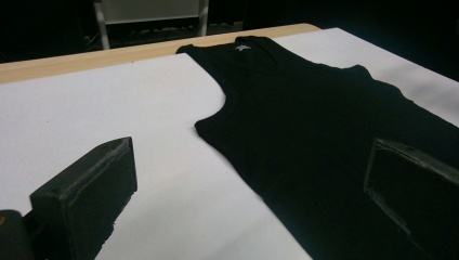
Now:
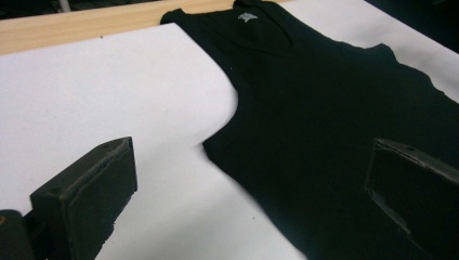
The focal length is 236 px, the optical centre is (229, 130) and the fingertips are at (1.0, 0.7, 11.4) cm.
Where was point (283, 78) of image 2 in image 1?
[264, 87]
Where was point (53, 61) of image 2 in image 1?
[99, 75]
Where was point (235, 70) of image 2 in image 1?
[226, 82]
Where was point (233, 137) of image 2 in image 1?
[218, 122]
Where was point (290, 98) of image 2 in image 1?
[268, 100]
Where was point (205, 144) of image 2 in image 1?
[196, 125]
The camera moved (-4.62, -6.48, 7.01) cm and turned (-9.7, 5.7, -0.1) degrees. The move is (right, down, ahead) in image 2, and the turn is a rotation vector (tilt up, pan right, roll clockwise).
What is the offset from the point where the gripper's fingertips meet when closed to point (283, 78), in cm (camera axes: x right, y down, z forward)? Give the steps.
Match in image 1: (264, 87)
Lens distortion: small
With the camera's turn undone = (264, 87) rotated by (9.7, -5.7, 0.1) degrees = (241, 45)
Shift in x = 241 − 283 = -42 px
Pixels from centre = 241 − 229 = 12 px
Depth = (focal length × move right − pixels from centre × move ahead) / shift = (236 × (-4.62) − 12 × 7.01) / (-42) = (-1090.32 − 84.12) / (-42) = -1174.44 / (-42) = 28.0 cm
Right of the camera = (x − centre x) × depth / focal length = (283 − 229) × 28.0 / 236 = 6.4 cm
Down from the camera = (y − centre y) × depth / focal length = (78 − 130) × 28.0 / 236 = -6.2 cm
From the fingertips = (right, down, depth) − fingertips = (6.4, -6.2, 28.0) − (1.0, 0.7, 11.4) = (5.4, -6.9, 16.6) cm
Would closing now pinch that exact spot? no
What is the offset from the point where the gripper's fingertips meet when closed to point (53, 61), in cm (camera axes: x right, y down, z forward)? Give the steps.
Match in image 1: (99, 75)
Lens distortion: small
With the camera's turn undone = (99, 75) rotated by (9.7, -5.7, 0.1) degrees = (58, 25)
Shift in y = 25 − 61 = -36 px
Pixels from centre = 25 − 130 = -105 px
Depth = (focal length × move down − pixels from centre × move ahead) / shift = (236 × (-6.48) − (-105) × 7.01) / (-36) = (-1529.28 − (-736.05)) / (-36) = -793.23 / (-36) = 22.0 cm
Right of the camera ≈ -16.6 cm
Down from the camera ≈ -6.5 cm
From the fingertips = (right, down, depth) − fingertips = (-16.6, -6.5, 22.0) − (1.0, 0.7, 11.4) = (-17.6, -7.2, 10.6) cm
Would closing now pinch that exact spot? no
